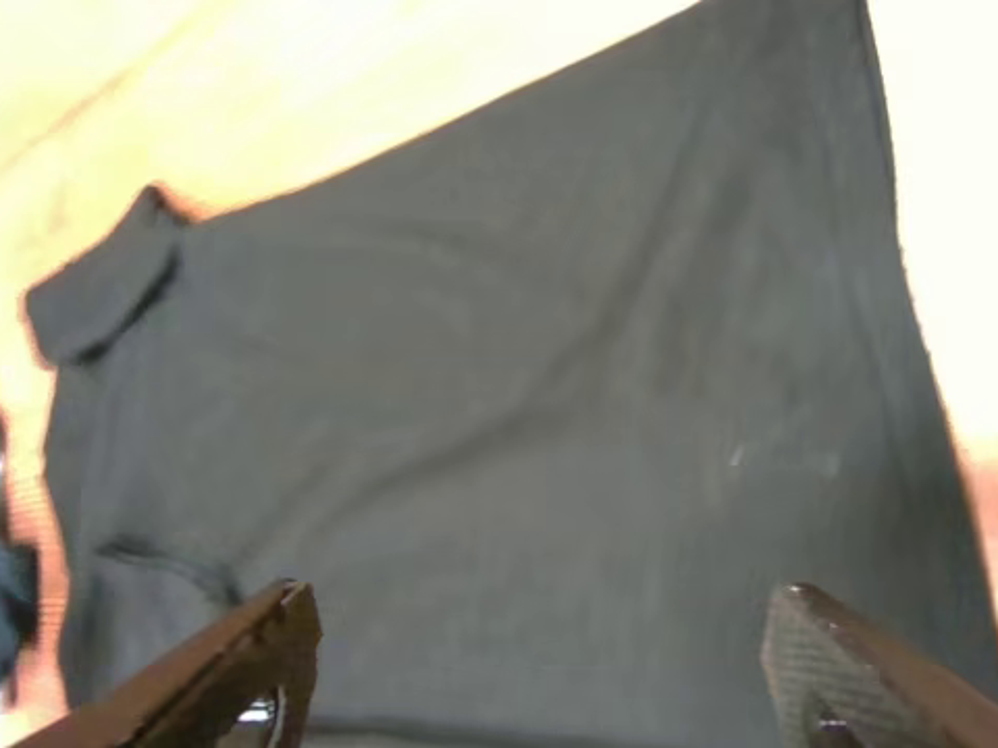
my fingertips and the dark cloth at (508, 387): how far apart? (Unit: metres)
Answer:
0.213 meters
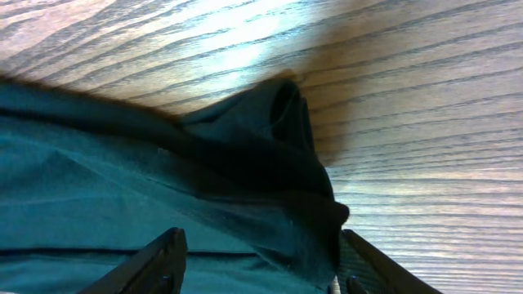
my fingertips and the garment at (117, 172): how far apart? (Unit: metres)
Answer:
0.123 meters
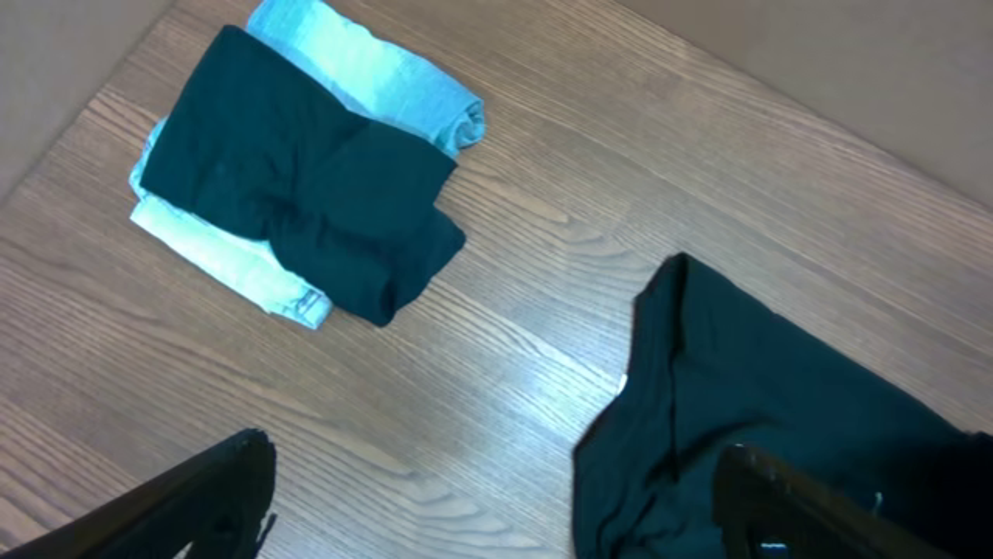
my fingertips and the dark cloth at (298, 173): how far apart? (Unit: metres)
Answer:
0.410 meters
